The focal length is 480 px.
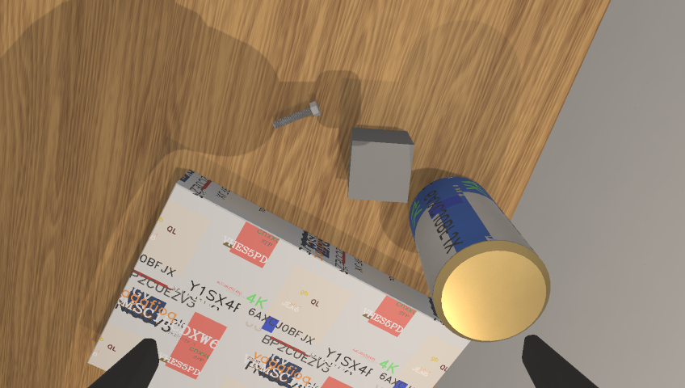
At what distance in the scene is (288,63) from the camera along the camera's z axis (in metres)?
0.347

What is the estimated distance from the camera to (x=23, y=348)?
1.420 ft

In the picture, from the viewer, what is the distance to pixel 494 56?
1.127ft

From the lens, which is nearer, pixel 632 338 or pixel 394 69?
pixel 394 69

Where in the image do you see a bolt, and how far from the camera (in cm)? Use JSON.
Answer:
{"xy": [298, 115], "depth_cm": 35.2}

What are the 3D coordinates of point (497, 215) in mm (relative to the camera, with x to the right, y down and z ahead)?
(97, 13, 303)

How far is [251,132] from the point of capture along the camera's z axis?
364mm

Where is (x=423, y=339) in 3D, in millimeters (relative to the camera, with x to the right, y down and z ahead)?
(64, 116, 385)

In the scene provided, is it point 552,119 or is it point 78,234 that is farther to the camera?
point 78,234

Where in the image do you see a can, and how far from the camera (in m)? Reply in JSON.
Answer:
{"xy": [476, 262], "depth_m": 0.263}

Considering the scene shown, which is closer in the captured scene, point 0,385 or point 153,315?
point 153,315

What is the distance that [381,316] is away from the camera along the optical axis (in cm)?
37.8

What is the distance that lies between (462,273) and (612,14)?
912 millimetres

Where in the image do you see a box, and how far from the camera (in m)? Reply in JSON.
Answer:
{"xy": [267, 305], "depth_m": 0.376}

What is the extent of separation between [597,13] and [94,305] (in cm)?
45.5

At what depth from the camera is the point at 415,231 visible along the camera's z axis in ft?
1.134

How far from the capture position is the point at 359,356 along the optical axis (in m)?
0.391

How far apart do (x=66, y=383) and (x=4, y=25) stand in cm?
31.1

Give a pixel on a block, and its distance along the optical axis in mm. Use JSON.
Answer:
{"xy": [380, 165], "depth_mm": 328}

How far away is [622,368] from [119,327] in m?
0.643

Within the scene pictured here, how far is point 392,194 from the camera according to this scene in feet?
1.101
